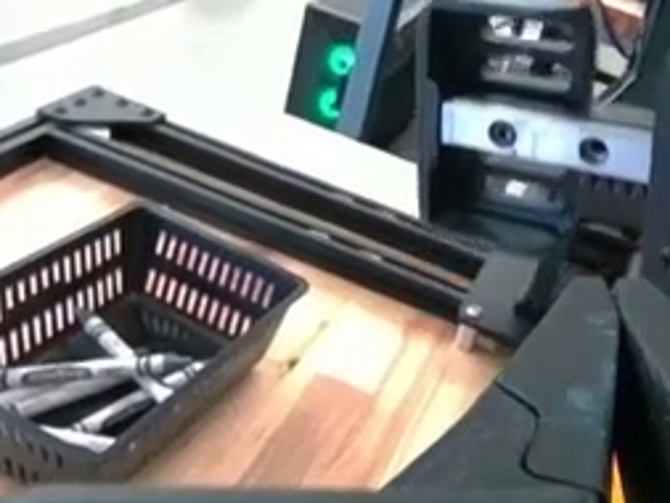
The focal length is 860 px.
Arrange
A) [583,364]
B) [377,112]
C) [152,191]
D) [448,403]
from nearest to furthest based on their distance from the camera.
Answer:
[583,364] < [448,403] < [152,191] < [377,112]

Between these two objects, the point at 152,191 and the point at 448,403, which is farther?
the point at 152,191

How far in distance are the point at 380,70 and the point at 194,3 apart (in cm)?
196.3

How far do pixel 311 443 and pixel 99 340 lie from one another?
117 mm

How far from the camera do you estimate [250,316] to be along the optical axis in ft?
1.62

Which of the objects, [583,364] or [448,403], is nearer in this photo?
[583,364]

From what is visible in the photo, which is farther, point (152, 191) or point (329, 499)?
point (152, 191)

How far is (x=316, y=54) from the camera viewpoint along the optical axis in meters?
2.14

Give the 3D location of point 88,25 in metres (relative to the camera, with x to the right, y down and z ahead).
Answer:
(-0.804, -0.769, 3.097)

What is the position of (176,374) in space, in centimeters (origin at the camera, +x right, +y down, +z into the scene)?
(-7.4, 5.9, 45.9)

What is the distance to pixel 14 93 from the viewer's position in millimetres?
2616

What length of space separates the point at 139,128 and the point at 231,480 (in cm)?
31.0

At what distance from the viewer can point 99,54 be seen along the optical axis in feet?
9.62

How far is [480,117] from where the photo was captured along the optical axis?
184 mm

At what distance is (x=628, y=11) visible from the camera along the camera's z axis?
1.36m

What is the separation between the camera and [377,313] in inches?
21.86

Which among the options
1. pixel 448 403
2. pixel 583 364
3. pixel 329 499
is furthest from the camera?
pixel 448 403

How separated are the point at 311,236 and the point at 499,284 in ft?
0.42

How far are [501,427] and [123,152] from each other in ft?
1.93

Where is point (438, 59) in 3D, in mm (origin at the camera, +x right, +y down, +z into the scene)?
(23, -43, 189)

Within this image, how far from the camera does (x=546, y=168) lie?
183mm

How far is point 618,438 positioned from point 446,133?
114mm

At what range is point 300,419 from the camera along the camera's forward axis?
47.0 cm
